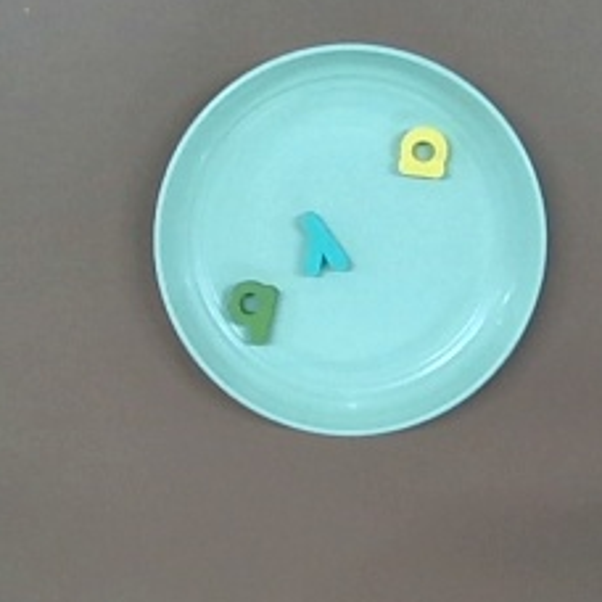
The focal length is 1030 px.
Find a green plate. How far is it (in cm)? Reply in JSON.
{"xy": [389, 326], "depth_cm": 54.9}
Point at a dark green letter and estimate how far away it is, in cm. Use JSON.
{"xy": [249, 304], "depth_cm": 54.4}
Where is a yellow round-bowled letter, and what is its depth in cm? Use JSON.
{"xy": [421, 149], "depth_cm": 52.4}
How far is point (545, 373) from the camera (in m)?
0.557
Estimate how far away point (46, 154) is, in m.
0.533
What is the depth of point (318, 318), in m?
0.549
